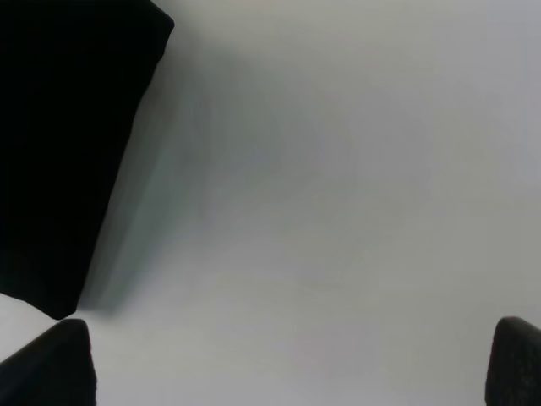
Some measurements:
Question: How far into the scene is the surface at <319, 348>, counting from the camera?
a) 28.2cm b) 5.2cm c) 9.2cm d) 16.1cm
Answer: a

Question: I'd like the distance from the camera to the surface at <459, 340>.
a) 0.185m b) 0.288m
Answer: b

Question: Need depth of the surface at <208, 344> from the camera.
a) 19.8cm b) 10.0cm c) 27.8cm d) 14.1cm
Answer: c

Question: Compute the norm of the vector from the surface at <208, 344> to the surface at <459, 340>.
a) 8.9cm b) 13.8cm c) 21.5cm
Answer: b

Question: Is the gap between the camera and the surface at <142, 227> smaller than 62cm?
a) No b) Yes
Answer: b

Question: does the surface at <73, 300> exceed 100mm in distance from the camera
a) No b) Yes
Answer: b

